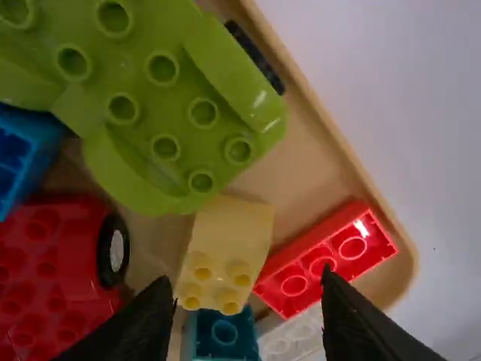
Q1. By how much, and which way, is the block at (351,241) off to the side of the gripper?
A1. My estimate is 0.046 metres to the right.

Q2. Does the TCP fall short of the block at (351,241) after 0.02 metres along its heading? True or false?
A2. True.

